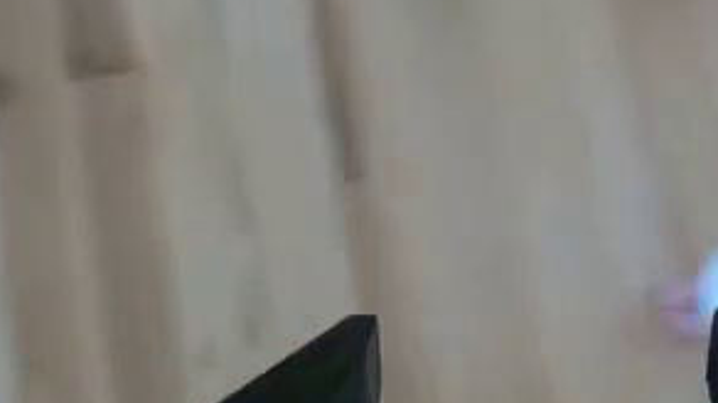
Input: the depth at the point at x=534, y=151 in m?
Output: It's about 0.258 metres away.
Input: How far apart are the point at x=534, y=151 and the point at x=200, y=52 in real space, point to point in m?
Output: Straight line: 0.238 metres.
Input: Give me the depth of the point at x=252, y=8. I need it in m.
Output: Depth: 0.441 metres.
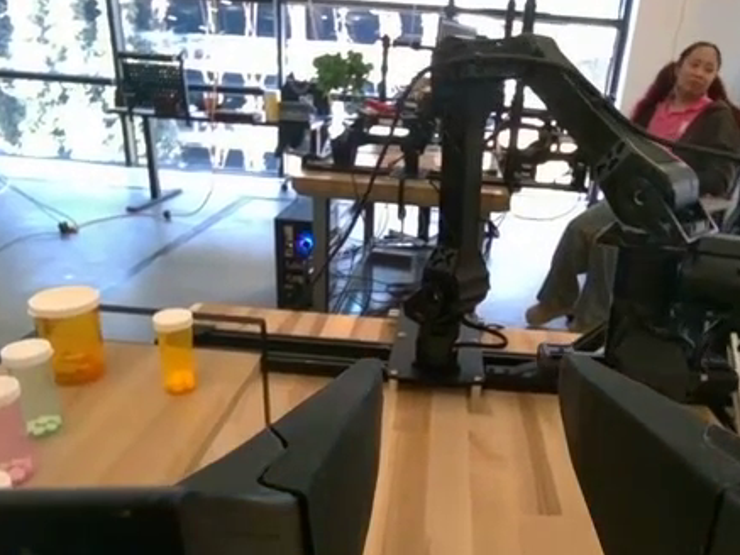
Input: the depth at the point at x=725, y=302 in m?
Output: It's about 0.430 metres away.
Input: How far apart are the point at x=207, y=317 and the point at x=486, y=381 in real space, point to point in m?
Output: Straight line: 0.441 metres.
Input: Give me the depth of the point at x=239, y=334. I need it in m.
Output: Depth: 0.807 metres.
